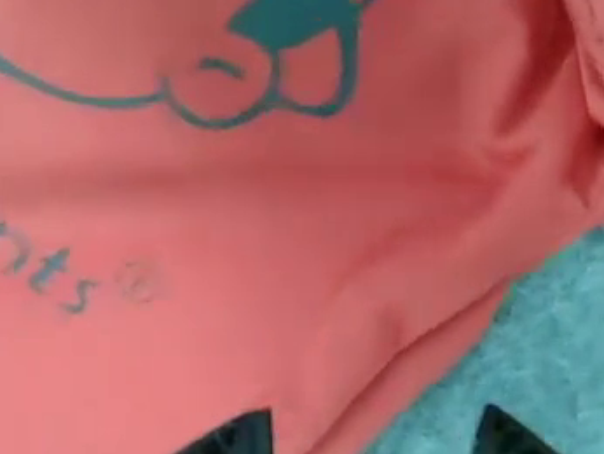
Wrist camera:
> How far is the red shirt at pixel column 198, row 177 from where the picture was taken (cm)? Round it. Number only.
20
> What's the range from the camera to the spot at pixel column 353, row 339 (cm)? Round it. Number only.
19
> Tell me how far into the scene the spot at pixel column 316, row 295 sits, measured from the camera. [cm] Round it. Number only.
20
